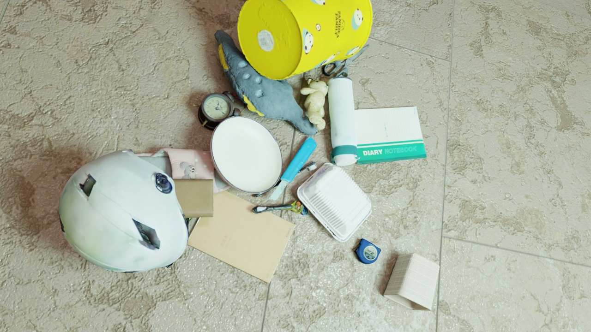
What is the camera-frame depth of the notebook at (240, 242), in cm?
98.0
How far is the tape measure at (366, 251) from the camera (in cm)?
103.5
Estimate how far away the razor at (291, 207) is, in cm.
100.3
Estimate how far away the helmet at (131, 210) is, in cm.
80.6
